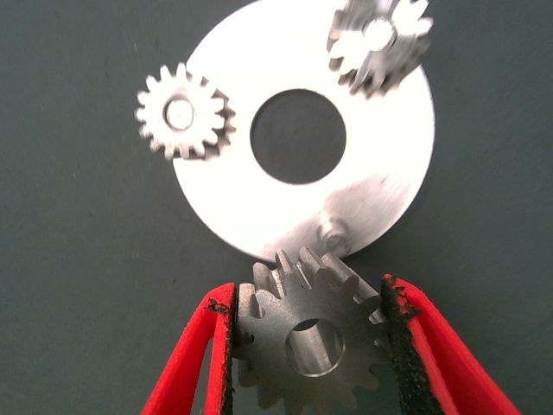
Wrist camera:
### If a point cloud filter discards everything nearer than a cutoff distance, which of the steel gear seen at (323,333) or the smaller gear seen at (183,112) could survive while the other is cut?
The smaller gear.

### From the camera's view, to catch the steel gear seen at (323,333) before it topples sideways into the smaller gear seen at (183,112), put the support on its right or left side?
Left.

### If x runs from the photo's left edge rightward, is the smaller gear seen at (183,112)'s x minus the steel gear seen at (323,333)'s x negative?
Yes.

### With view-space z negative in front of the camera, would the steel gear seen at (323,333) or the smaller gear seen at (183,112) have a z of smaller magnitude? Answer the smaller gear seen at (183,112) or the steel gear seen at (323,333).
The steel gear.

